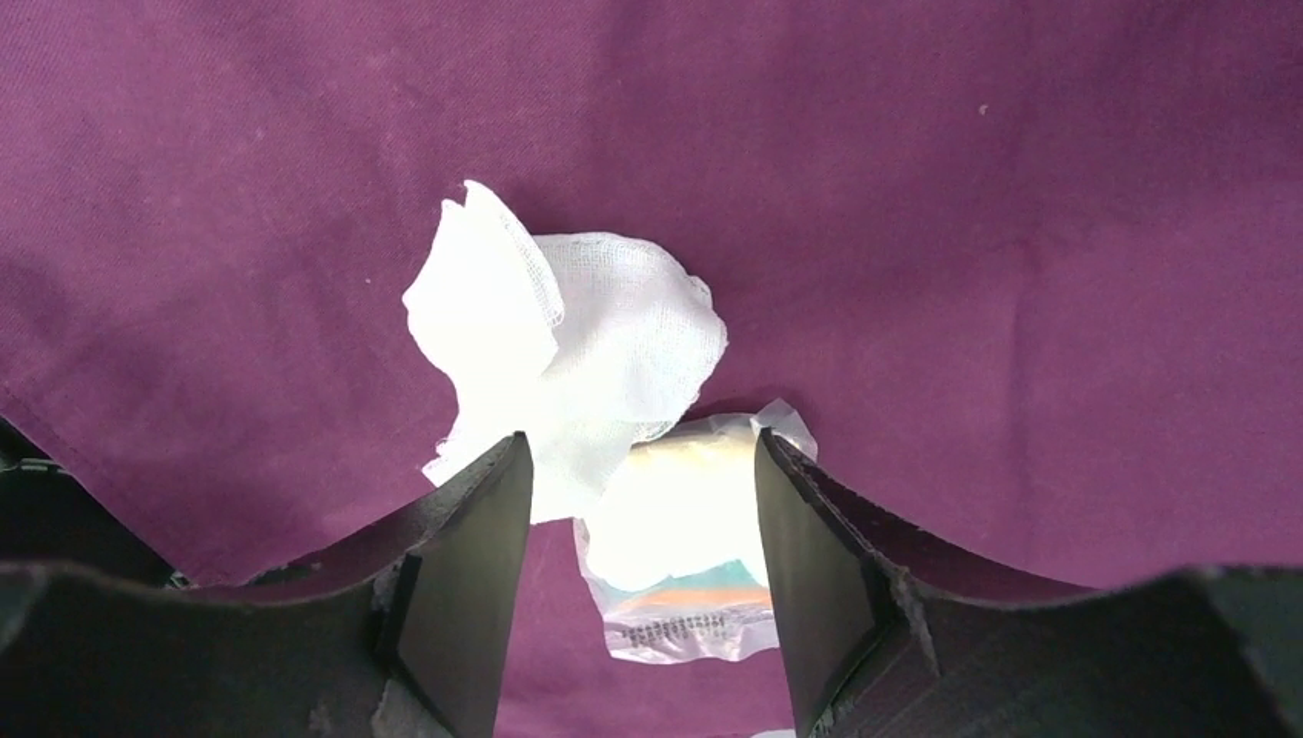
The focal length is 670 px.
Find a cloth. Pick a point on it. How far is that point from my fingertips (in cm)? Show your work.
Where the fingertips would meet: at (640, 446), depth ~ 15.0 cm
Cloth: at (567, 326), depth ~ 15.7 cm
Ahead = object depth - fingertip depth = 15.7 - 15.0 = 0.7 cm
Right of the fingertips ~ -1.7 cm
Down from the fingertips ~ -2.7 cm
Total distance = sqrt(ahead**2 + right**2 + down**2) = sqrt(0.7**2 + (-1.7)**2 + (-2.7)**2) = 3.3 cm
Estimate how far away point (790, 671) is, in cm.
11.5
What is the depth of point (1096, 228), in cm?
18.0
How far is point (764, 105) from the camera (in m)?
0.158
